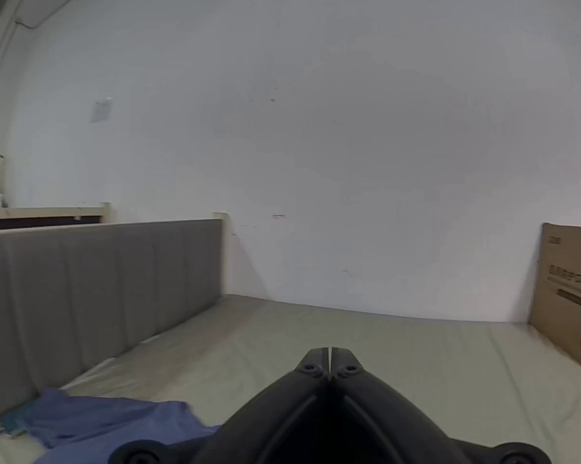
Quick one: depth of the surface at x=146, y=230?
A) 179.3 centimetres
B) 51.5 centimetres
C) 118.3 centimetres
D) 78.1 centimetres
D
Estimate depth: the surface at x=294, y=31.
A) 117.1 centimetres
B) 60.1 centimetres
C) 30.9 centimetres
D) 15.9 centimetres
A
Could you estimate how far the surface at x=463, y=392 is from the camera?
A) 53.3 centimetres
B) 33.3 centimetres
A
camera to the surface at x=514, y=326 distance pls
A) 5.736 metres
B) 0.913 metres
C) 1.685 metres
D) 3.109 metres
B
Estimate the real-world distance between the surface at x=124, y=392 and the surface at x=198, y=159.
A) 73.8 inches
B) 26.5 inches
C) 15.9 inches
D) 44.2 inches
D
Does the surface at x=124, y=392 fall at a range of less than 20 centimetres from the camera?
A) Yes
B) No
B
